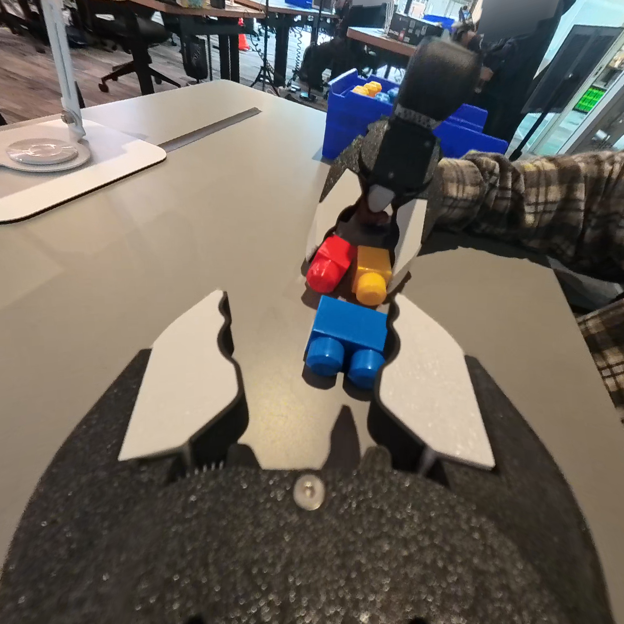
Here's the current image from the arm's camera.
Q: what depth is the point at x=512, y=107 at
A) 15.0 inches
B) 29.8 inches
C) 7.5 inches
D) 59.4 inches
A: D)
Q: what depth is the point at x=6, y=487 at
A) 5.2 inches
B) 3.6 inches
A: A)
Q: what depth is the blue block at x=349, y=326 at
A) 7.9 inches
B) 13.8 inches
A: A)
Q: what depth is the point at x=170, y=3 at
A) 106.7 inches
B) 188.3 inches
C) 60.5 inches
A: C)
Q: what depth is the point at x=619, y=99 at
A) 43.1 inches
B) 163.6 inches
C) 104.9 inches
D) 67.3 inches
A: C)
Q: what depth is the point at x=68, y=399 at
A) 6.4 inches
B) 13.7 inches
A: A)
